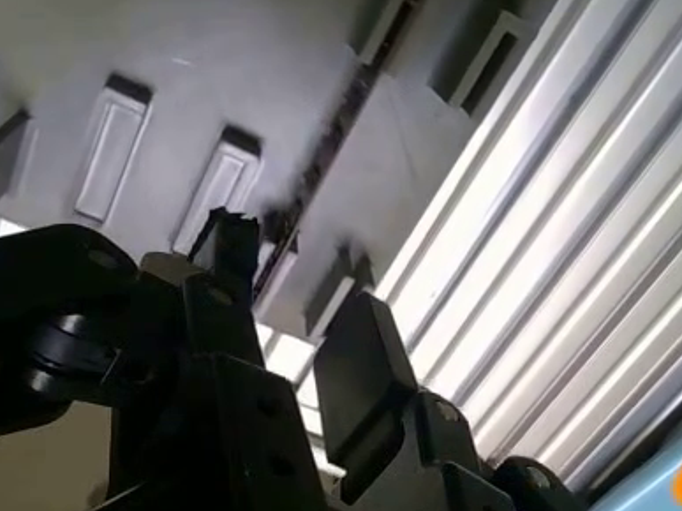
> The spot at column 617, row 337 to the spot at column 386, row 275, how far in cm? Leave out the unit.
11.8
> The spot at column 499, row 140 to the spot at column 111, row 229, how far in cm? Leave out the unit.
16.3
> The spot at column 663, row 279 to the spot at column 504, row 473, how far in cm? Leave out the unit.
24.7
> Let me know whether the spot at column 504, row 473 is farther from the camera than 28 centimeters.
No.
